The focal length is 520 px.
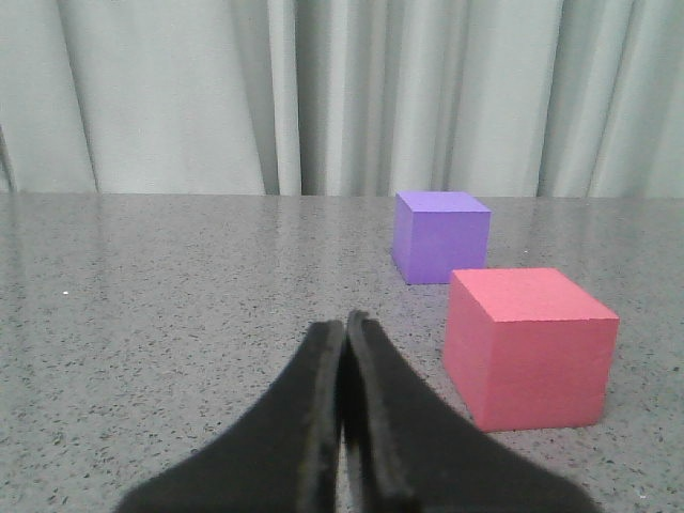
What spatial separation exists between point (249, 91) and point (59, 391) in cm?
43.6

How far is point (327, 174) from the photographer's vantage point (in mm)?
664

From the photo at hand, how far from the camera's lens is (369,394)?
8.4 cm

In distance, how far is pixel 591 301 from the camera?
253 millimetres

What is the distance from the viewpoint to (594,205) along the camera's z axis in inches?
25.94

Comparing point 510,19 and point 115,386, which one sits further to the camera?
point 510,19

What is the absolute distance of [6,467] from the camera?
218 mm

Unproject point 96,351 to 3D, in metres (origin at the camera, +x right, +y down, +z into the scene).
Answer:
(-0.142, 0.068, 0.305)

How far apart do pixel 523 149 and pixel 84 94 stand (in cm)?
52.6

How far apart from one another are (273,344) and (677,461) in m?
0.211

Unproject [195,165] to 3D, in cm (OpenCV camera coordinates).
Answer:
(-17.9, -8.2, 63.4)

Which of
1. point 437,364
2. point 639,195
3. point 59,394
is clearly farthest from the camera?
point 639,195

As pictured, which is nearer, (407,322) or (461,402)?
(461,402)

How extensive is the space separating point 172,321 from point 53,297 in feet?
0.310

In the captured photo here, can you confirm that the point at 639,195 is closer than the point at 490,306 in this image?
No

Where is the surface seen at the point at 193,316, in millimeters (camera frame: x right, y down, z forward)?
(-98, 55, 346)

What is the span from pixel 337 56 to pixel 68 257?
1.174 feet

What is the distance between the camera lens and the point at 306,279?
410mm

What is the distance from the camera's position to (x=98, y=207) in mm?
572

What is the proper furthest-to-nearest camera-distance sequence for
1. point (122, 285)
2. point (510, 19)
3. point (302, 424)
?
1. point (510, 19)
2. point (122, 285)
3. point (302, 424)

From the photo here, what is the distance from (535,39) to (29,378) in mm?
599

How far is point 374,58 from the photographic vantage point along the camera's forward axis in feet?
2.079

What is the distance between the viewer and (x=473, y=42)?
0.639 metres
